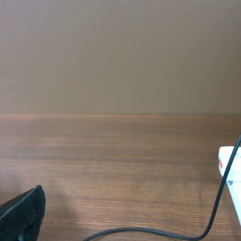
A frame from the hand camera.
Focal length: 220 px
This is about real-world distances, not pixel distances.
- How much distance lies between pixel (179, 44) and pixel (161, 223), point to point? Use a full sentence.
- The vector from pixel (179, 44) to pixel (161, 223) has a length of 17.0 in.
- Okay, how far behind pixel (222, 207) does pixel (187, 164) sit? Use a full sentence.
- The distance from the camera to pixel (187, 164) exceeds that to pixel (222, 207) by 4.0 in.
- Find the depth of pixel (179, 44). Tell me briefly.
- In camera coordinates, pixel (179, 44) has a depth of 21.5 in.
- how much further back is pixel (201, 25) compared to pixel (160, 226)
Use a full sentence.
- Along the viewing axis, pixel (201, 25) lies beyond pixel (160, 226) by 8.7 in.
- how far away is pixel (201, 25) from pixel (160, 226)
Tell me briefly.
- The estimated distance from pixel (201, 25) to pixel (160, 226) is 18.3 in.
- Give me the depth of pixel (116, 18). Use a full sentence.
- The distance between the camera and pixel (116, 18) comes out to 21.5 in.
